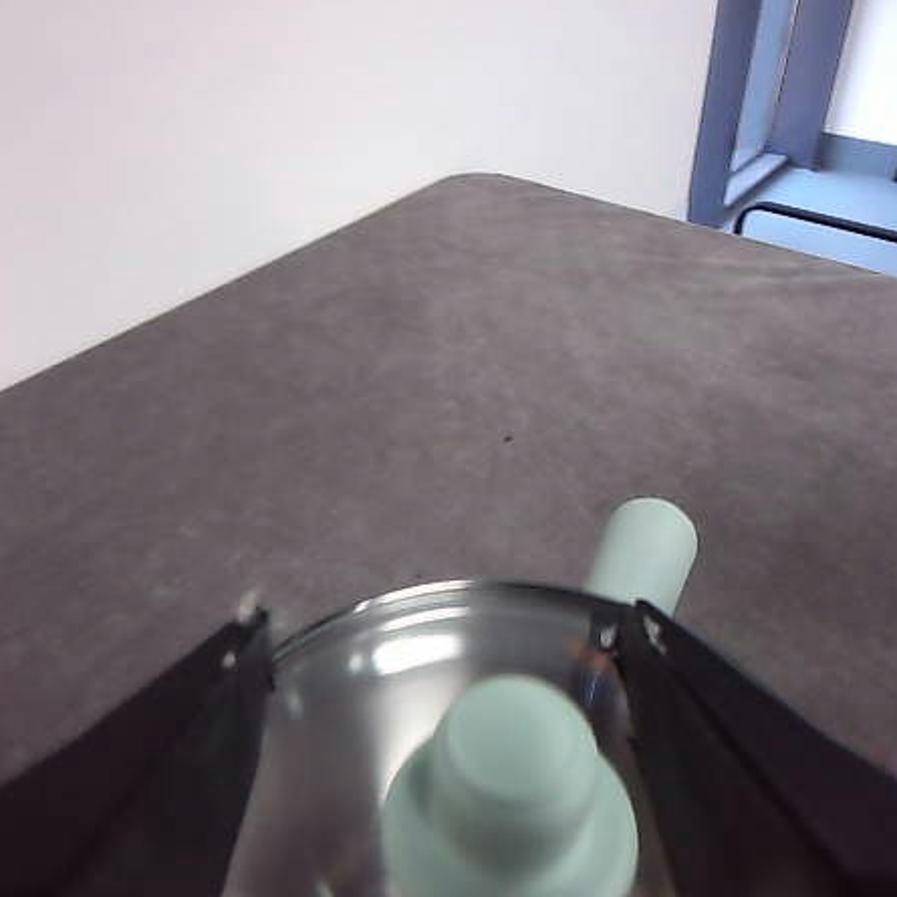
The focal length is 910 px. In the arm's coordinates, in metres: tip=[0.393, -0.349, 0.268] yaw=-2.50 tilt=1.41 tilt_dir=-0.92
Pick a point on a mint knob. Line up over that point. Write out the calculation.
Mint knob: pixel (508, 805)
Going straight down, the gripper lands at: (464, 851)
Gap right in the picture ~ 0.008 m
Gap up in the picture ~ 0.003 m
Picture right, in the arm's axes = (cos(yaw), sin(yaw)) = (cos(-2.50), sin(-2.50)) = (-0.801, -0.598)
Picture up, in the arm's axes = (-sin(yaw), cos(yaw)) = (0.598, -0.801)
Move = gap right * picture right + gap up * picture up = 0.008 * (-0.801, -0.598) + 0.003 * (0.598, -0.801) = (-0.005, -0.007) m
New position = tip + move = (0.393, -0.349) + (-0.005, -0.007) = (0.388, -0.356) m
Length of the move = sqrt((-0.005)**2 + (-0.007)**2) = 0.009 m
Lined up before moving (within 0.02 m)? 0.009 < 0.02, so yes
